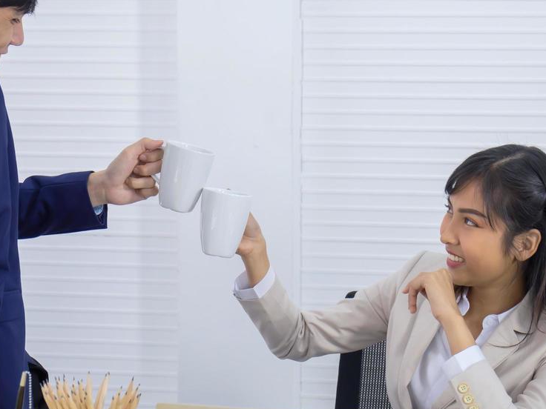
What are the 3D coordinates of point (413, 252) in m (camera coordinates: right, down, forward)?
(0.43, 0.15, 3.04)

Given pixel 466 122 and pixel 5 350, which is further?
pixel 466 122

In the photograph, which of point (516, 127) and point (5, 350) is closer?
point (5, 350)

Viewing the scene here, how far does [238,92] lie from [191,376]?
85cm

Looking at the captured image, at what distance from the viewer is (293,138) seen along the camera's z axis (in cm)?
289

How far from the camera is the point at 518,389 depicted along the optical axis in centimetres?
193

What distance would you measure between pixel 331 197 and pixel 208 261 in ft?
1.50

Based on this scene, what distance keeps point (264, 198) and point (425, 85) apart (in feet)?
1.98

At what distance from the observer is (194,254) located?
293 cm

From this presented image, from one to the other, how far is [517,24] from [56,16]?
4.73 ft

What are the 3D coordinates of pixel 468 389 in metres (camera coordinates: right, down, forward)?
(0.34, 0.32, 1.71)

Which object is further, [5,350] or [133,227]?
[133,227]

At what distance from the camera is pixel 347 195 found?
309 centimetres

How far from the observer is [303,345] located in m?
2.23

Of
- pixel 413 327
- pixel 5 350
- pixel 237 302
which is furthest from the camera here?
pixel 237 302

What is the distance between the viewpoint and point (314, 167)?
310 cm

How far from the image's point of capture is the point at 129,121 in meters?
3.22

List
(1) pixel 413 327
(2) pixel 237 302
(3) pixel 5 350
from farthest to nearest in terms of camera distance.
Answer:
(2) pixel 237 302
(1) pixel 413 327
(3) pixel 5 350

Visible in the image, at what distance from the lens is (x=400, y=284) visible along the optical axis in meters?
2.18

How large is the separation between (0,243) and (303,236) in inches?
61.1

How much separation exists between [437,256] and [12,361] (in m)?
0.94

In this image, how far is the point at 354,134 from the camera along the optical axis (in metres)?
3.07

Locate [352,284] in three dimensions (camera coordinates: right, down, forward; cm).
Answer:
(25, 25, 308)
